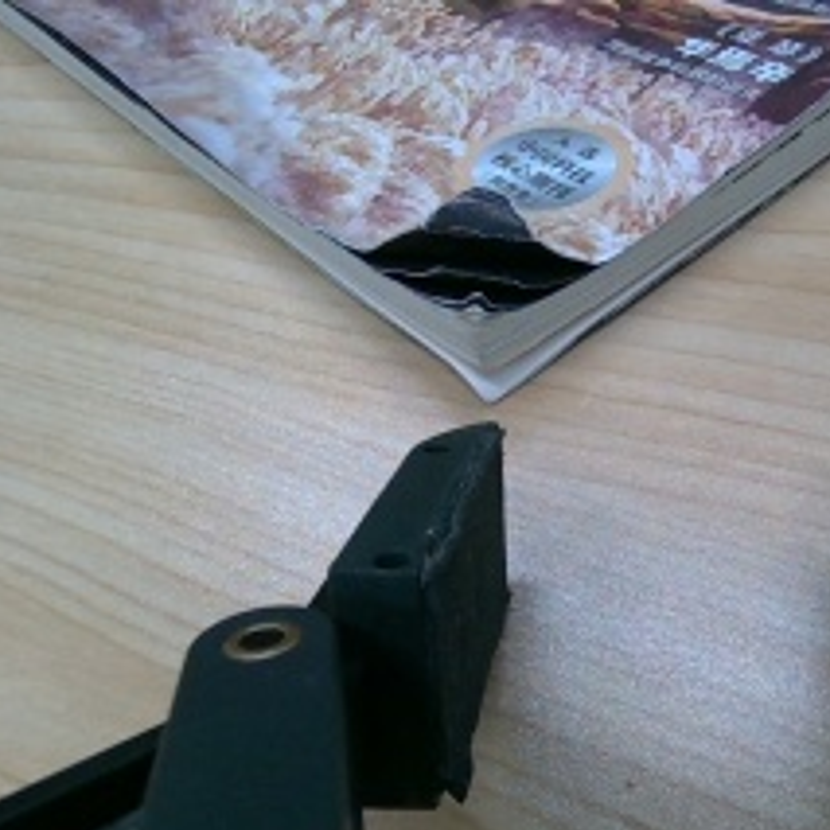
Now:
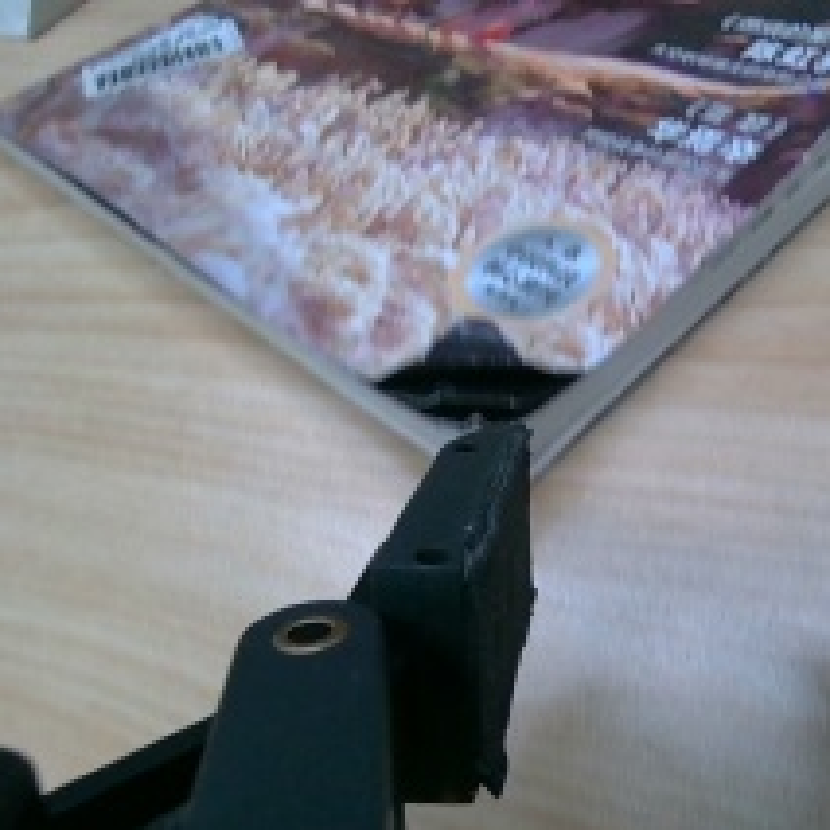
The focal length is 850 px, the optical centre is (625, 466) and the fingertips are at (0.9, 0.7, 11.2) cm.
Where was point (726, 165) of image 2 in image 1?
[757, 84]
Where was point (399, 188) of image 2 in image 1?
[407, 76]
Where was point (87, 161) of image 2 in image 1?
[70, 16]
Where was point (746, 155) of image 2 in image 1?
[777, 76]
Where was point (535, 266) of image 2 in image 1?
[548, 163]
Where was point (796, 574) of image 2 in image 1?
[812, 498]
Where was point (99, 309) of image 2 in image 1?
[69, 171]
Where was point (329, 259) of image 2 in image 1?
[327, 136]
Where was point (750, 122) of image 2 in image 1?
[783, 47]
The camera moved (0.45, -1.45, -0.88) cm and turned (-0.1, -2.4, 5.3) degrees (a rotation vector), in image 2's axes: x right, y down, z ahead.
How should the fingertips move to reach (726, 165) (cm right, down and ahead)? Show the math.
Same point in image 1: (757, 84)
Lens distortion: small
With the camera's turn undone = (757, 84) rotated by (0.1, 2.4, -5.3) degrees = (757, 67)
Shift in y = 67 − 165 = -98 px
Pixels from centre = 67 − 466 = -399 px
Depth = (focal length × move down − pixels from centre × move ahead) / shift = (850 × (-1.45) − (-399) × (-0.88)) / (-98) = (-1232.5 − 351.12) / (-98) = -1583.62 / (-98) = 16.2 cm
Right of the camera = (x − centre x) × depth / focal length = (726 − 625) × 16.2 / 850 = 1.9 cm
Down from the camera = (y − centre y) × depth / focal length = (165 − 466) × 16.2 / 850 = -5.7 cm
From the fingertips = (right, down, depth) − fingertips = (1.9, -5.7, 16.2) − (0.9, 0.7, 11.2) = (1.0, -6.4, 5.0) cm
Between the fingers? no
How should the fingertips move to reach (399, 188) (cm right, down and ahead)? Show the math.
Same point in image 1: (407, 76)
Lens distortion: small
With the camera's turn undone = (407, 76) rotated by (0.1, 2.4, -5.3) degrees = (410, 98)
Shift in y = 98 − 188 = -90 px
Pixels from centre = 98 − 466 = -368 px
Depth = (focal length × move down − pixels from centre × move ahead) / shift = (850 × (-1.45) − (-368) × (-0.88)) / (-90) = (-1232.5 − 323.84) / (-90) = -1556.34 / (-90) = 17.3 cm
Right of the camera = (x − centre x) × depth / focal length = (399 − 625) × 17.3 / 850 = -4.6 cm
Down from the camera = (y − centre y) × depth / focal length = (188 − 466) × 17.3 / 850 = -5.7 cm
From the fingertips = (right, down, depth) − fingertips = (-4.6, -5.7, 17.3) − (0.9, 0.7, 11.2) = (-5.5, -6.4, 6.1) cm
Between the fingers? no
